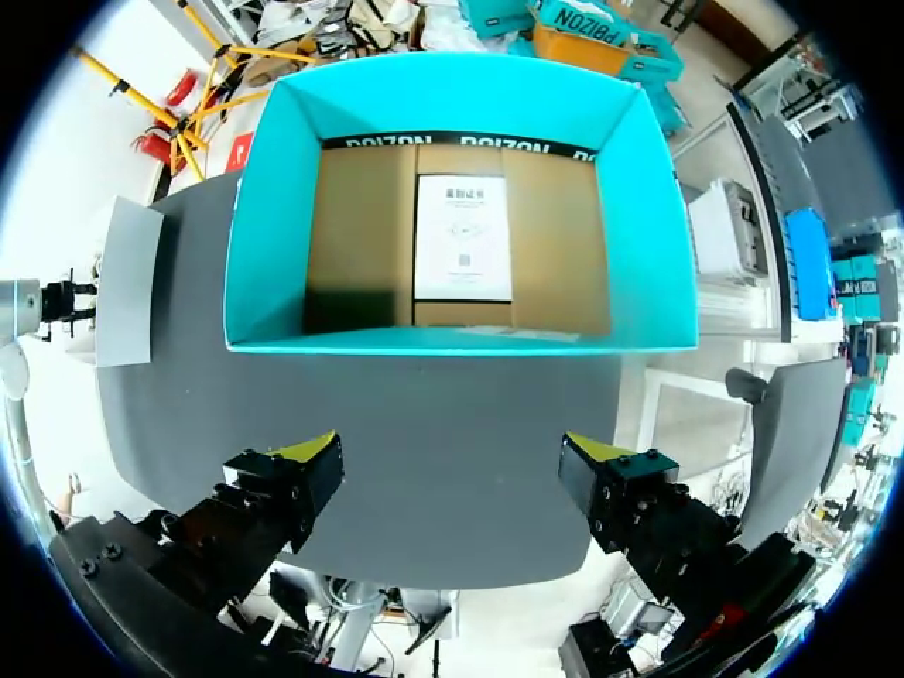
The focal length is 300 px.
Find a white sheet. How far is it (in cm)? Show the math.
Position in the image: (464, 239)
Edges: (415, 238), (509, 238)
Size in pixels = 509 − 415 = 94 px
Real size ≈ 11.3 cm
Distance = focal length × real size / size in pixels = 300 × 11.3 / 94 = 36.1 cm
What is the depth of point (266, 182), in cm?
22.5
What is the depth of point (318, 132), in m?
0.296
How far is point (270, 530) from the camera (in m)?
0.052
